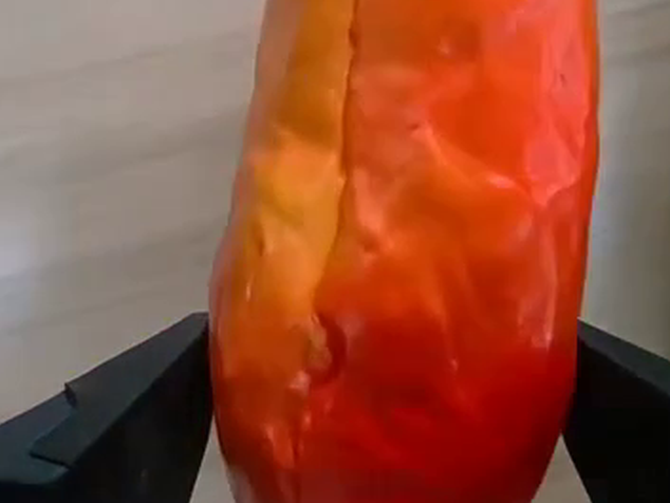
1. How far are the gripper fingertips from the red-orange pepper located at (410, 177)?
Roughly 0.042 m
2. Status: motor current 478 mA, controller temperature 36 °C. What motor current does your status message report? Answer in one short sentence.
The motor current is 478 mA.
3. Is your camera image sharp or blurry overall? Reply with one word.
Blurry
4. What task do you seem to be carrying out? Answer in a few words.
Grasping a red-orange pepper
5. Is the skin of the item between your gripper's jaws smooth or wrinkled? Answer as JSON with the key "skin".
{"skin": "wrinkled"}
